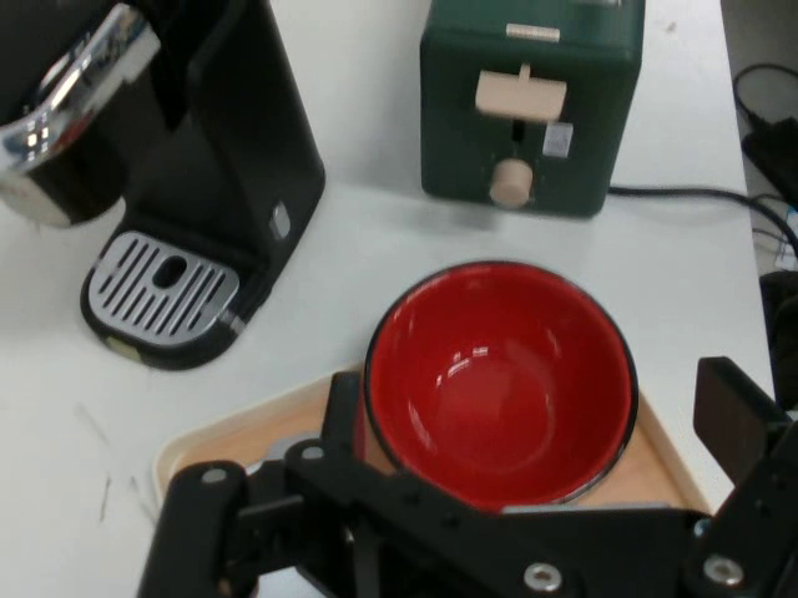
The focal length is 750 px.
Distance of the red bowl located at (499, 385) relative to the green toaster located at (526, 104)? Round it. 0.17 m
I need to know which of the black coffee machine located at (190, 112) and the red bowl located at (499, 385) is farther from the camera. the red bowl
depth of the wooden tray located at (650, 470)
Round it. 0.46 m
